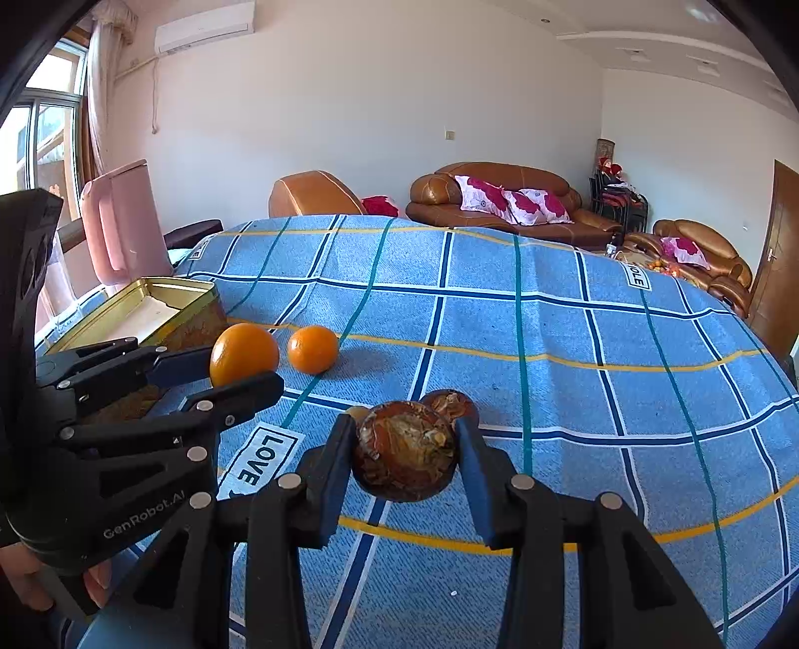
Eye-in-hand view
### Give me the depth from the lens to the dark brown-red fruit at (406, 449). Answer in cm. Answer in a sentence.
In this image, the depth of the dark brown-red fruit at (406, 449) is roughly 9.9 centimeters.

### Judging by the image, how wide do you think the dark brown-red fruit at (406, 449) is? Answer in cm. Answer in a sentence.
The real width of the dark brown-red fruit at (406, 449) is roughly 3.5 centimeters.

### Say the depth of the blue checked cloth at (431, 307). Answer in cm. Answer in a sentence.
From where the picture was taken, the blue checked cloth at (431, 307) is about 29.9 centimeters away.

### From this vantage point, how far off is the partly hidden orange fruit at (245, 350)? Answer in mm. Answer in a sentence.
Measured from the camera, the partly hidden orange fruit at (245, 350) is 136 millimeters away.

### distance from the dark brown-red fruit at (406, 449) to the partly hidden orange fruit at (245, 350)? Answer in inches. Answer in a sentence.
The distance of the dark brown-red fruit at (406, 449) from the partly hidden orange fruit at (245, 350) is about 3.6 inches.

